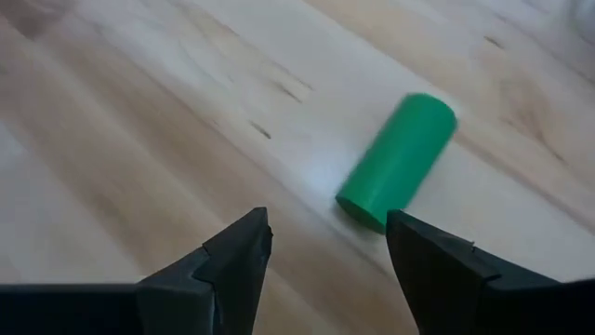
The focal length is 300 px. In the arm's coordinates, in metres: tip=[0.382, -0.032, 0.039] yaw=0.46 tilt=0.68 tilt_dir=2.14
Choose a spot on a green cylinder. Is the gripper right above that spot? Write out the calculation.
Green cylinder: at (383, 182)
Going straight down, the gripper lands at: (333, 235)
Gap right in the picture ≈ 0.022 m
Gap up in the picture ≈ 0.019 m
Picture right, in the arm's axes = (cos(yaw), sin(yaw)) = (cos(0.46), sin(0.46)) = (0.896, 0.444)
Picture up, in the arm's axes = (-sin(yaw), cos(yaw)) = (-0.444, 0.896)
Move = gap right × picture right + gap up × picture up = 0.022 × (0.896, 0.444) + 0.019 × (-0.444, 0.896) = (0.011, 0.027) m
New position = tip + move = (0.382, -0.032) + (0.011, 0.027) = (0.393, -0.005) m
Length of the move = √(0.011² + 0.027²) = 0.029 m
Lined up (within 0.02 m)? 0.029 ≥ 0.02, so no
